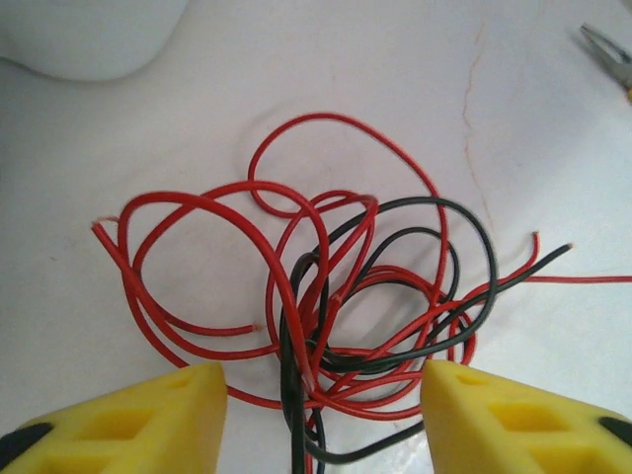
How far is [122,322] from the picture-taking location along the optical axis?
6.16 inches

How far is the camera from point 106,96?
7.16 inches

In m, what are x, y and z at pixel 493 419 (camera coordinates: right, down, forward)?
(0.030, 0.031, 0.065)

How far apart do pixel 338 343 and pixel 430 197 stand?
96 millimetres

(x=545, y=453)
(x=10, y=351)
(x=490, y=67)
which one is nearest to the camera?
(x=545, y=453)

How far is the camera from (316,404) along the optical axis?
15.6cm

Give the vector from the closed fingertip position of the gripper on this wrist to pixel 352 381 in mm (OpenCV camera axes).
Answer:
(14, 28, 74)

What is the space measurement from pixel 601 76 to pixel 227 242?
1.122 ft

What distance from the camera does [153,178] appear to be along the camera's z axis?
17.8 cm

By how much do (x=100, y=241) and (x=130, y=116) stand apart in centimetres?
6.8

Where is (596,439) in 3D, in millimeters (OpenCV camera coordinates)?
(42, 31, 58)

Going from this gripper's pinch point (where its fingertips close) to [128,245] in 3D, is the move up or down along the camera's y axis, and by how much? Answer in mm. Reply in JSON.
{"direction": "up", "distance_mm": 31}

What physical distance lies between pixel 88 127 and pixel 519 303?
0.243 meters

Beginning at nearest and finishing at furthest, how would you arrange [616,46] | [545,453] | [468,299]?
[545,453]
[468,299]
[616,46]

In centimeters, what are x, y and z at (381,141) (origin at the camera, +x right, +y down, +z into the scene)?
(3.8, -5.5, 22.6)

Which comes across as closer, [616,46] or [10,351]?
[10,351]

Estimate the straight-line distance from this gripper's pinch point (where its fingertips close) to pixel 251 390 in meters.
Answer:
0.082

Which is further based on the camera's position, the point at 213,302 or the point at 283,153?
the point at 283,153

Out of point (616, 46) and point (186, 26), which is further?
point (616, 46)

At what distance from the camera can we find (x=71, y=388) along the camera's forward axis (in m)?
0.144

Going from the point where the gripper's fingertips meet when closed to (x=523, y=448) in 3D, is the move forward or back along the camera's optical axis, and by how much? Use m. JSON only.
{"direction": "back", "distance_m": 0.037}

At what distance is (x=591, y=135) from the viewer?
0.962 ft

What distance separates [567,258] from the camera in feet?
0.808

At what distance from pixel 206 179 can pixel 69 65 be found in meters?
0.072

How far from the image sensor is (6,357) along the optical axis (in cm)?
14.1

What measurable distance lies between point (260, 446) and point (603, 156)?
31.1 centimetres

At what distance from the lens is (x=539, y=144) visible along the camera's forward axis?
0.271 meters
